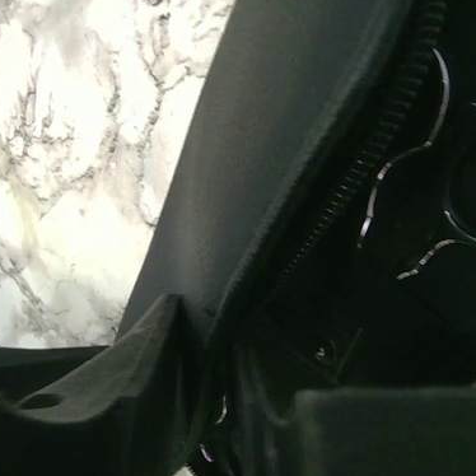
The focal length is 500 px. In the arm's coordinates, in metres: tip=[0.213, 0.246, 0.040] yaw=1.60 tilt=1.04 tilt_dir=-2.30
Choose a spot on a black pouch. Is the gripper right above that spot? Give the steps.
Black pouch: pixel (399, 196)
Where the gripper would land: (270, 288)
Gap right in the image ≈ 0.048 m
Gap up in the image ≈ 0.036 m
Image right, in the arm's axes = (cos(yaw), sin(yaw)) = (cos(1.60), sin(1.60)) = (-0.029, 1.000)
Image up, in the arm's axes = (-sin(yaw), cos(yaw)) = (-1.000, -0.029)
Move = gap right * image right + gap up * image up = 0.048 * (-0.029, 1.000) + 0.036 * (-1.000, -0.029) = (-0.037, 0.047) m
New position = tip + move = (0.213, 0.246) + (-0.037, 0.047) = (0.176, 0.293) m
Length of the move = sqrt((-0.037)^2 + 0.047^2) = 0.060 m
Lined up (within 0.02 m)? 0.060 >= 0.02, so no
